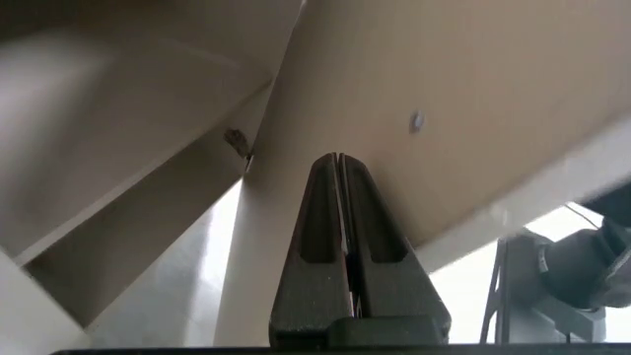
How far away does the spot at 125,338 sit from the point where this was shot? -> The depth at the spot at 125,338 is 62.2 cm.
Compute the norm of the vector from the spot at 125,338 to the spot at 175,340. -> Measured in 3D, the distance from the spot at 125,338 to the spot at 175,340 is 9.3 cm.
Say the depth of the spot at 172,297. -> The spot at 172,297 appears at a camera distance of 69.6 cm.
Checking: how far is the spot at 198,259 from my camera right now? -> Measured from the camera, the spot at 198,259 is 76.0 cm away.
